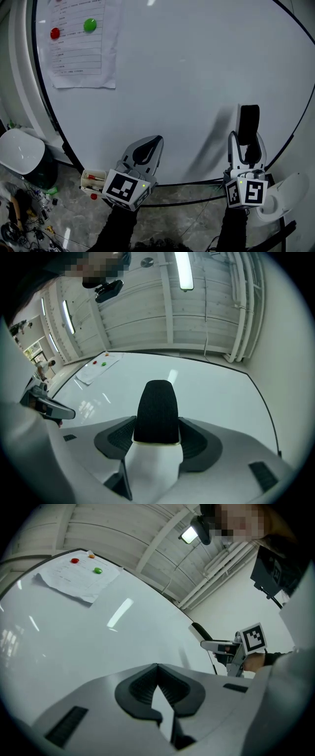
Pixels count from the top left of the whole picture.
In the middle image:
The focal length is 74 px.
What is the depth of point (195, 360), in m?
0.424
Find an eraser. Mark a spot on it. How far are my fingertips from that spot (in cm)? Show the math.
Where the fingertips would meet: pixel (152, 414), depth ≈ 10.7 cm
Eraser: pixel (156, 411), depth ≈ 9.7 cm
Ahead = object depth - fingertip depth = 9.7 - 10.7 = -1.0 cm
Right of the fingertips ≈ 0.6 cm
Down from the fingertips ≈ -1.0 cm
Distance = sqrt(ahead^2 + right^2 + down^2) = sqrt((-1.0)^2 + 0.6^2 + (-1.0)^2) = 1.5 cm
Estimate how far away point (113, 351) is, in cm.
52.1
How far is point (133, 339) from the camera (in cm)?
162.5
